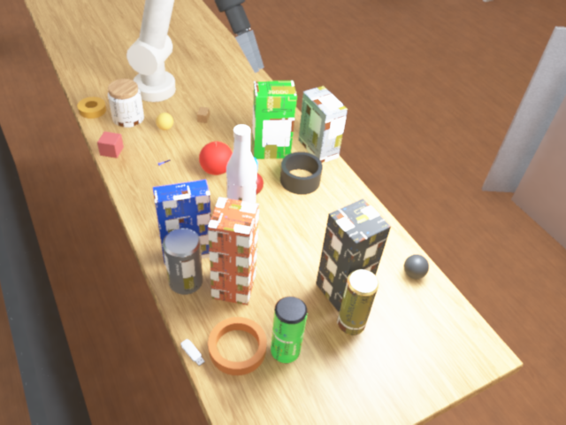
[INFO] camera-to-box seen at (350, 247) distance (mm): 899
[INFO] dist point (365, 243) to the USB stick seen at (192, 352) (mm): 353
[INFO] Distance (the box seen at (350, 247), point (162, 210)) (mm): 338
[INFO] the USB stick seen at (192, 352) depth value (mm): 941
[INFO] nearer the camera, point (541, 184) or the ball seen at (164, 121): ball seen at (164, 121)
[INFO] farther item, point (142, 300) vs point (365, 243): point (142, 300)
